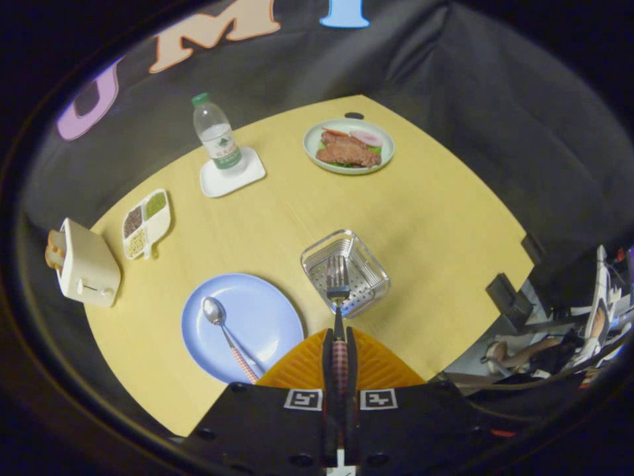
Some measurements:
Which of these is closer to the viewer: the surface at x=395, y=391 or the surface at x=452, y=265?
the surface at x=395, y=391

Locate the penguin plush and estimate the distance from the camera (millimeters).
not in frame

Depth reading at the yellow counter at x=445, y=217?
about 367 millimetres

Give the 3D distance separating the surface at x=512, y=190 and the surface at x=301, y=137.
about 673 millimetres

